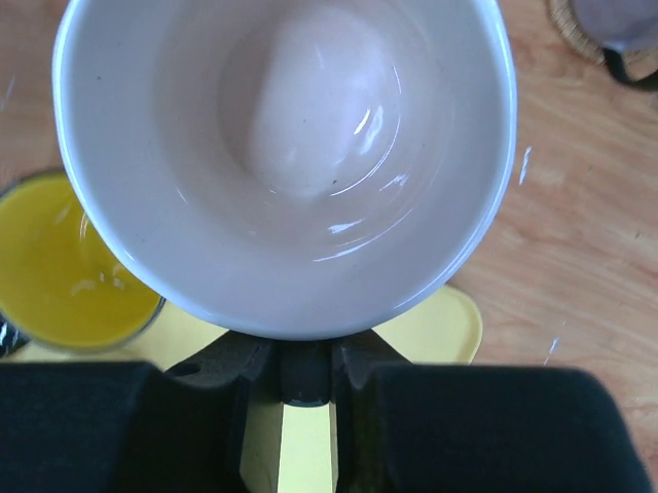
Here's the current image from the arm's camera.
the spot at pixel x=196, y=151 depth (from camera): 0.109 m
the spot at pixel x=85, y=171 distance from lens: 0.077 m
closest between the spot at pixel x=594, y=169 and the spot at pixel x=345, y=133: the spot at pixel x=345, y=133
